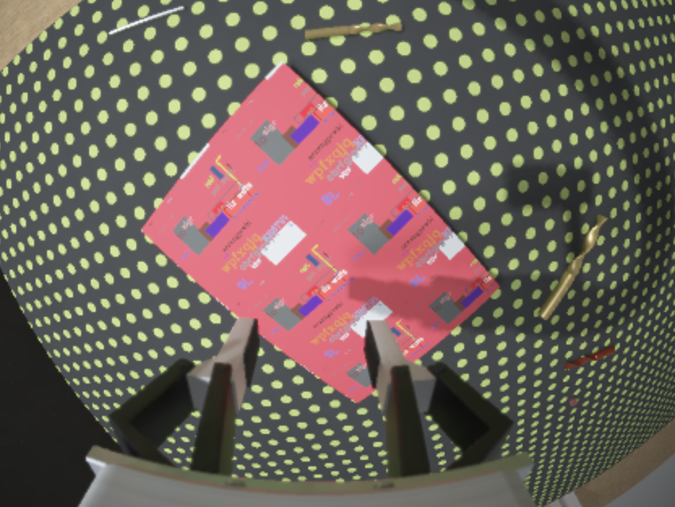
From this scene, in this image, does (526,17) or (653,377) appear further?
(653,377)

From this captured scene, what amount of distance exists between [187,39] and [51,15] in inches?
47.14

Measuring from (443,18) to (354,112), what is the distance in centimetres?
9.6

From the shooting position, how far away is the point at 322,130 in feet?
0.675

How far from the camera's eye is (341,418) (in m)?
0.313

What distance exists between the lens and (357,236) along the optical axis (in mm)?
233

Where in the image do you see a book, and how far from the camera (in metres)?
(315,236), 0.232 metres

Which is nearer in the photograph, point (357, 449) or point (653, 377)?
point (357, 449)

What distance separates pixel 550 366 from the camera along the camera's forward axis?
0.308 m

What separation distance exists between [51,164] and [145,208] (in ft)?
0.347

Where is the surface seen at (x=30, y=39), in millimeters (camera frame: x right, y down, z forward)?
(-1110, -722, 684)

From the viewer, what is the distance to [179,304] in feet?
0.853

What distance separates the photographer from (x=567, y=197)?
0.240 meters

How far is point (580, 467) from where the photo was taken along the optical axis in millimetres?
424

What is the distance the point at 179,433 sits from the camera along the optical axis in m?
0.323

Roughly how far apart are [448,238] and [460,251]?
1.5cm

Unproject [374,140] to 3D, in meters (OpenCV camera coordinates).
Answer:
(0.025, -0.075, 0.219)

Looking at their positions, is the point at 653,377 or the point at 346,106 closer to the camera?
the point at 346,106
